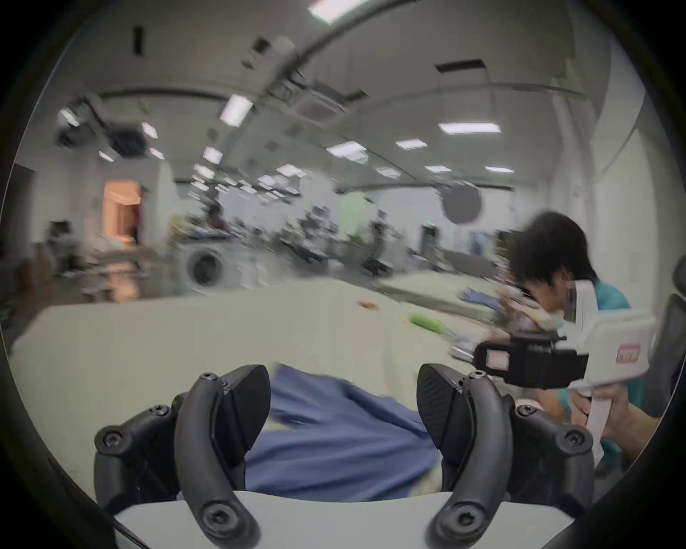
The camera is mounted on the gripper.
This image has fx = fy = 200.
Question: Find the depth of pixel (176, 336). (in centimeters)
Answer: 49.9 cm

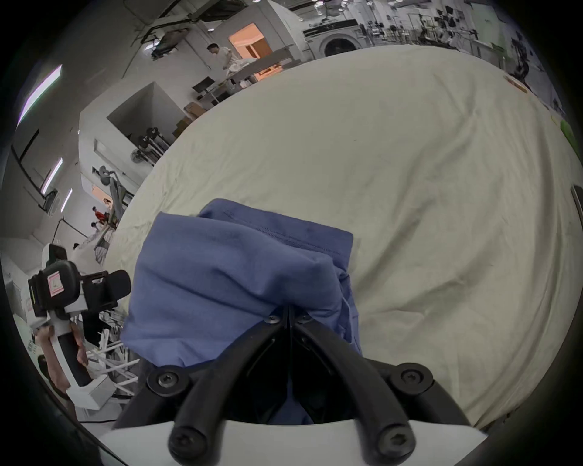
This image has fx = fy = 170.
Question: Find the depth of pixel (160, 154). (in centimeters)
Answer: 322.4 cm

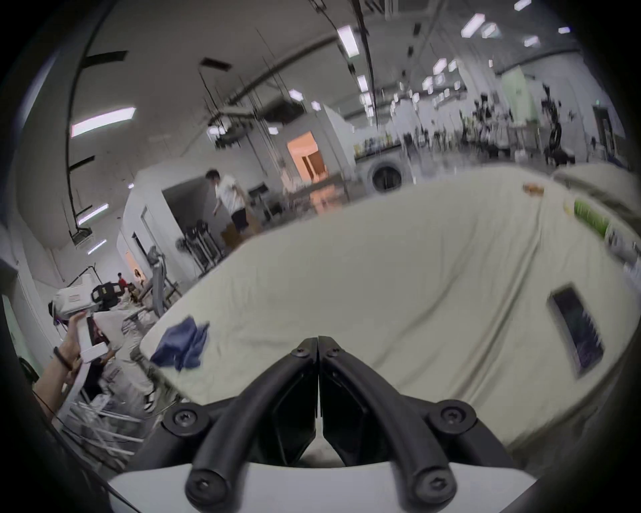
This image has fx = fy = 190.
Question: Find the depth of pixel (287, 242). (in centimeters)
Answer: 97.6 cm

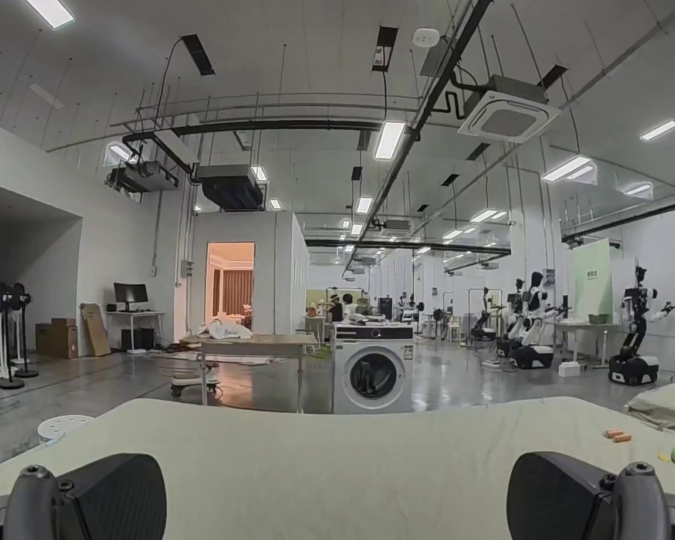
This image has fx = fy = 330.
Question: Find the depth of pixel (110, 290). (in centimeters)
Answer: 532.7 cm

